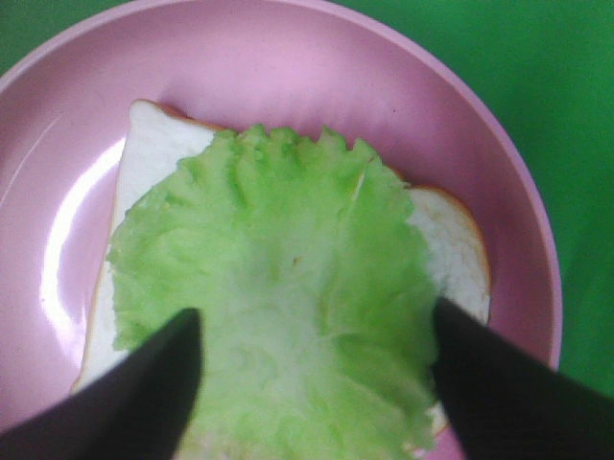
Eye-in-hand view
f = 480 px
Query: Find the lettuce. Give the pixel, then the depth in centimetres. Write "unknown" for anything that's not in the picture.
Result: (x=278, y=249), 15.2 cm
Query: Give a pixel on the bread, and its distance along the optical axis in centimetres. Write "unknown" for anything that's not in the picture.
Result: (x=153, y=145), 15.5 cm
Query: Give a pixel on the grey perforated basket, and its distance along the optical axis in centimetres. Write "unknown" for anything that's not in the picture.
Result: unknown
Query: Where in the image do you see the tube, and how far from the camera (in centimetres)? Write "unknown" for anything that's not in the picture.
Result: unknown
